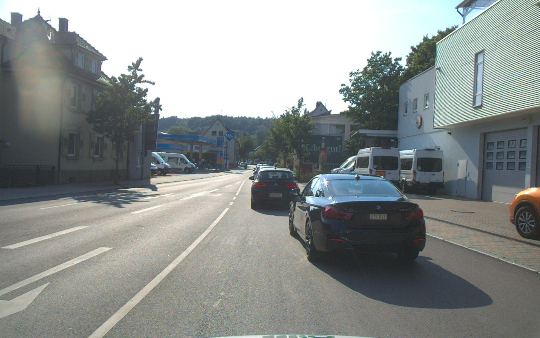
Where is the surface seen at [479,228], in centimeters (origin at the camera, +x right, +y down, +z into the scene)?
(523, 151, 1160)

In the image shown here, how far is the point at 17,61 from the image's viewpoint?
27.9 metres

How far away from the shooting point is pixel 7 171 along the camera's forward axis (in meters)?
27.2

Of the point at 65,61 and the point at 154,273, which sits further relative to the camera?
the point at 65,61

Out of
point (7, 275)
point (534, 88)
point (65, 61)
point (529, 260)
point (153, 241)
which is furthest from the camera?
point (65, 61)

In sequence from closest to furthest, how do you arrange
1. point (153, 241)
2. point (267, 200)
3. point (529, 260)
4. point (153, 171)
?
1. point (529, 260)
2. point (153, 241)
3. point (267, 200)
4. point (153, 171)

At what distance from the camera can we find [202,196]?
22.3 m

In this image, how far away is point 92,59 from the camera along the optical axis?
32369 millimetres

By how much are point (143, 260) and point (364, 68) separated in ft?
132

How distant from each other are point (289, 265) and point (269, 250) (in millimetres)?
1226

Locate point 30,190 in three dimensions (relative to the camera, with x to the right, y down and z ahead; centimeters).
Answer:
(-1225, 114, 2279)

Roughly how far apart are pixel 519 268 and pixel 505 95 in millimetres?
15582

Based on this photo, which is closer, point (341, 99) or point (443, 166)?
point (443, 166)

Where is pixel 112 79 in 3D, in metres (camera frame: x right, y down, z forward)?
(-10.33, -5.25, 29.00)

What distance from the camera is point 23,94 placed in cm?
2714

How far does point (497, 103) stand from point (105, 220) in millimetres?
17890

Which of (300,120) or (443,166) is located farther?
(300,120)

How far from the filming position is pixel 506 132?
894 inches

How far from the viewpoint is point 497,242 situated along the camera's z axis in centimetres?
923

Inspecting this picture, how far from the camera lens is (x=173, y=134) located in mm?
71519

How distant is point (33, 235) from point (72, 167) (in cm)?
2064

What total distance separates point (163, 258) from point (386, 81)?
38438 millimetres

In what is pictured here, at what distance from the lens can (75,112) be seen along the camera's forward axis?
28.7 metres
